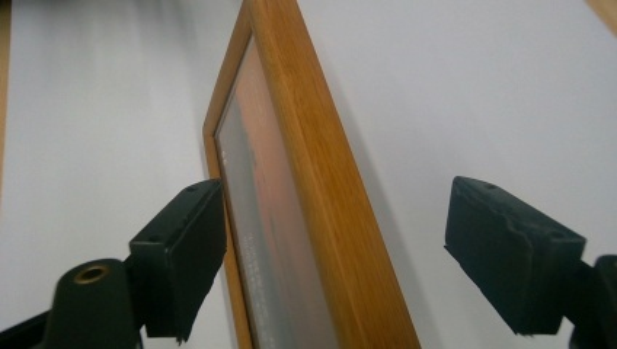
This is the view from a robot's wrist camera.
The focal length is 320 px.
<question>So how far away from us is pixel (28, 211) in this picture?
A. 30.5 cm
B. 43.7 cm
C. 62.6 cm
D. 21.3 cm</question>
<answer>D. 21.3 cm</answer>
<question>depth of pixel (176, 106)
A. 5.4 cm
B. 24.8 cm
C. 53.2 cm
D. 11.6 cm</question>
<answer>B. 24.8 cm</answer>
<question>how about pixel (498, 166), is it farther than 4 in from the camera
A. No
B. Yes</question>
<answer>B. Yes</answer>
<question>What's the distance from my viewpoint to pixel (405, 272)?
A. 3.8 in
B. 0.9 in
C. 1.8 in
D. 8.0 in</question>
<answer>D. 8.0 in</answer>
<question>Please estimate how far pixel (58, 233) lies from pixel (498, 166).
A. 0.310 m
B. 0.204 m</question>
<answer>A. 0.310 m</answer>
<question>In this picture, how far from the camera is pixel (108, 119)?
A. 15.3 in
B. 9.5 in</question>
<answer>B. 9.5 in</answer>
